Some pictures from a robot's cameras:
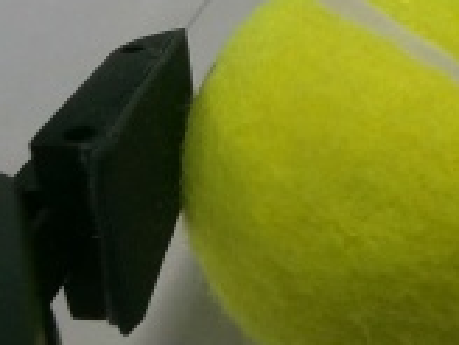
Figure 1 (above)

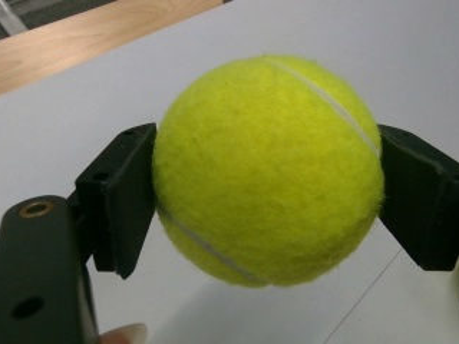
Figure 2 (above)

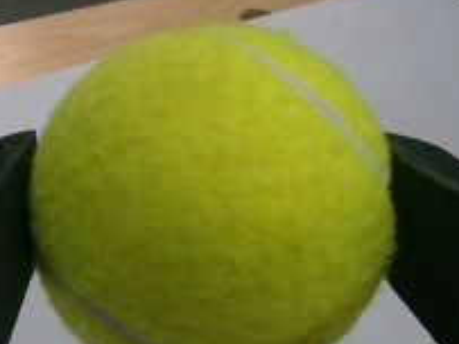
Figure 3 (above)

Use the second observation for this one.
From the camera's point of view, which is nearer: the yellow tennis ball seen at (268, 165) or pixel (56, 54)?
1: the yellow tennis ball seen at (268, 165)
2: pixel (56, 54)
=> 1: the yellow tennis ball seen at (268, 165)
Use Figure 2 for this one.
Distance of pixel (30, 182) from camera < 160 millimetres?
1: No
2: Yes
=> 1: No
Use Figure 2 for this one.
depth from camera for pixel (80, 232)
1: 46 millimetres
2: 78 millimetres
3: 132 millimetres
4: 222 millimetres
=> 2: 78 millimetres
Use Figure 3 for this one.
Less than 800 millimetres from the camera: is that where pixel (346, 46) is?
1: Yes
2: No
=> 1: Yes
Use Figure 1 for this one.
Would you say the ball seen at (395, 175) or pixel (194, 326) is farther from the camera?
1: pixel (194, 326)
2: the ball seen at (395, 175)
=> 1: pixel (194, 326)
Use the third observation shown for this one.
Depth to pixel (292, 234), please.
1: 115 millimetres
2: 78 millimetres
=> 2: 78 millimetres
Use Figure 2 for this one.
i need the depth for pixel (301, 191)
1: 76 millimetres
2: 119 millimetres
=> 1: 76 millimetres
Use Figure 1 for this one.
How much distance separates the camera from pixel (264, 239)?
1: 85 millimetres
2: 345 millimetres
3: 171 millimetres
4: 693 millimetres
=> 1: 85 millimetres
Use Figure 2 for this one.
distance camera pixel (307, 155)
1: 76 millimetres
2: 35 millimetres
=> 1: 76 millimetres
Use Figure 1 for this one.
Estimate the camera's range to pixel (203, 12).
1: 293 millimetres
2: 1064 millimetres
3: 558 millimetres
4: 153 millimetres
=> 4: 153 millimetres
